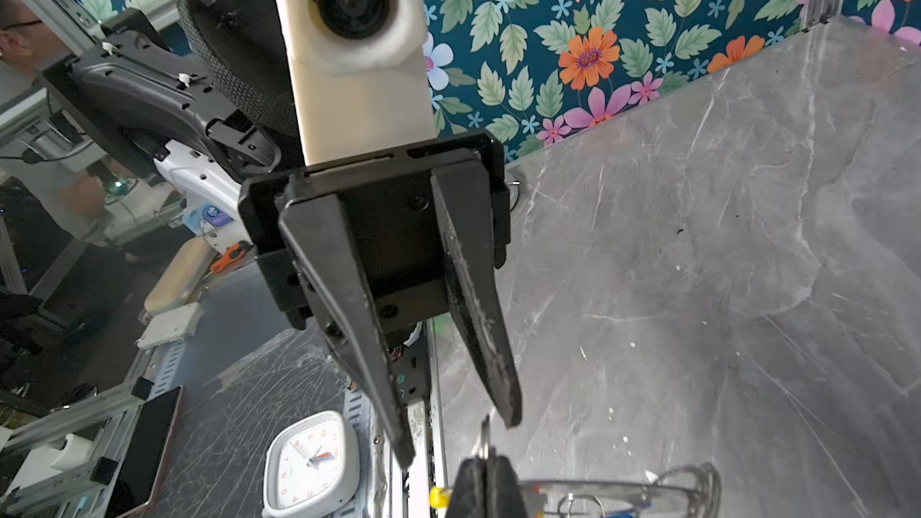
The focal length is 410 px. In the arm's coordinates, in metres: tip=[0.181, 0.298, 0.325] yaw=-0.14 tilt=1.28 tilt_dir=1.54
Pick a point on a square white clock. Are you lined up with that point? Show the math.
Square white clock: at (310, 470)
Where the gripper would land, going straight down: below the picture
Offset right in the picture ≈ -0.288 m
Offset up in the picture ≈ 0.120 m
Picture right, in the arm's axes = (cos(yaw), sin(yaw)) = (cos(-0.14), sin(-0.14)) = (0.990, -0.140)
Picture up, in the arm's axes = (-sin(yaw), cos(yaw)) = (0.140, 0.990)
Move = offset right × picture right + offset up × picture up = -0.288 × (0.990, -0.140) + 0.120 × (0.140, 0.990) = (-0.268, 0.159) m
Target = tip + move = (0.181, 0.298) + (-0.268, 0.159) = (-0.087, 0.457) m
Length of the move = √((-0.268)² + 0.159²) = 0.312 m
Lined up (within 0.02 m)? 0.312 ≥ 0.02, so no
